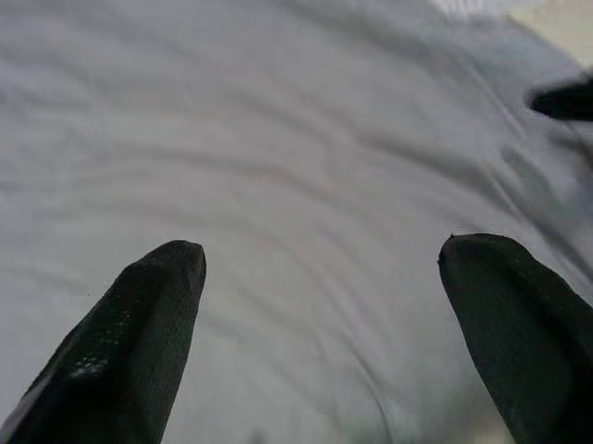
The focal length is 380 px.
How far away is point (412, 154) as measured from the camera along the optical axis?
1.213 feet

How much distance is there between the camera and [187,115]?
0.44 meters

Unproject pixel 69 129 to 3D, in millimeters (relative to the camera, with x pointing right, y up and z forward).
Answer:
(-280, 112, 450)

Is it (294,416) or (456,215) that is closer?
(294,416)

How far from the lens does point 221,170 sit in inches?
15.63

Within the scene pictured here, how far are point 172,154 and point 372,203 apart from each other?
227 mm

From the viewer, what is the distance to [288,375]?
296mm

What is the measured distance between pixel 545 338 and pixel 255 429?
0.880 feet

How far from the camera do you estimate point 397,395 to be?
291mm

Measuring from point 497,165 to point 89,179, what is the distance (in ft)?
1.40

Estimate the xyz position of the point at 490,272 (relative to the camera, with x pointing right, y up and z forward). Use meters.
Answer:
(0.041, -0.011, 0.079)

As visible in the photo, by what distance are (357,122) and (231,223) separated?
171mm

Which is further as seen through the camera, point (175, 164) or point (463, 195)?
point (175, 164)

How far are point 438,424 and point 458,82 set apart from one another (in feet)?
1.10

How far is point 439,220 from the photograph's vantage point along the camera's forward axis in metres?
0.34

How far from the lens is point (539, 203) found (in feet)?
1.12

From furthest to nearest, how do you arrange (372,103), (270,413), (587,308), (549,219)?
1. (372,103)
2. (549,219)
3. (270,413)
4. (587,308)

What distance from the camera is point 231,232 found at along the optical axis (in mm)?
359

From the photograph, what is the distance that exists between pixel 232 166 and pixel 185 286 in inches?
12.73

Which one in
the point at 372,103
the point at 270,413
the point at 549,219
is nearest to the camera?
the point at 270,413

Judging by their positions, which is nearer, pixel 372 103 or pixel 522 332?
pixel 522 332

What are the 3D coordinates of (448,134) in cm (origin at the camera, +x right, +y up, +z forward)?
(15.2, 8.8, 37.5)

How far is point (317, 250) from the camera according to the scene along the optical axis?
0.34 m
